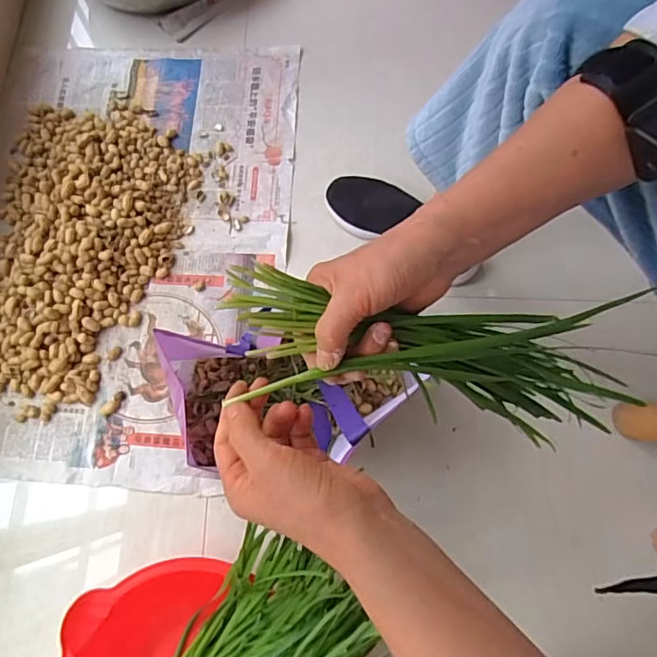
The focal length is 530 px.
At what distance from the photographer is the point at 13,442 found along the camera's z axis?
0.735 meters

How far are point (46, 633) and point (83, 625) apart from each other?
0.409ft

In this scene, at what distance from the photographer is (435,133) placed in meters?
0.575

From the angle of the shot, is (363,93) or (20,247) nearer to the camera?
(20,247)

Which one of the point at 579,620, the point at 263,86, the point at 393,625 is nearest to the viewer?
the point at 393,625

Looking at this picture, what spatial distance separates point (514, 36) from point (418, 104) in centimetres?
55.3

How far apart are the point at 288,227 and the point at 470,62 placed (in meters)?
0.395

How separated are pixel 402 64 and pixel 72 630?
1000 mm

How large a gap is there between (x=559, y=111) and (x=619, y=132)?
3.5 centimetres

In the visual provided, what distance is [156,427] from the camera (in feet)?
2.455

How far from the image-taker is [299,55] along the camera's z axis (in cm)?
91.9

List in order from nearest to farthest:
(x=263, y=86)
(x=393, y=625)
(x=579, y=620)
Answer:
(x=393, y=625) → (x=579, y=620) → (x=263, y=86)

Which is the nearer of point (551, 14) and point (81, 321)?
point (551, 14)

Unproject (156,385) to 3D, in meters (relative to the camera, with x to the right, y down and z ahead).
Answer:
(-0.256, 0.081, 0.762)

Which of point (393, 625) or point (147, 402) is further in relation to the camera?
point (147, 402)

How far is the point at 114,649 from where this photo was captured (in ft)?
2.091

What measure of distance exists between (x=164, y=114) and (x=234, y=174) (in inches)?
7.18

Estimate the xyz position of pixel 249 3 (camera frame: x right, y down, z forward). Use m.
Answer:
(-0.153, -0.625, 0.942)

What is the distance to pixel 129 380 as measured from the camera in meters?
0.762

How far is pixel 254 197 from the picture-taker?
84.3 cm

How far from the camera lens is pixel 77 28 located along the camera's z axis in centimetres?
134.5

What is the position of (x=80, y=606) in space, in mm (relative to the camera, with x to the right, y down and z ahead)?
(-289, 316, 615)

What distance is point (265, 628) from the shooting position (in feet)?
2.038
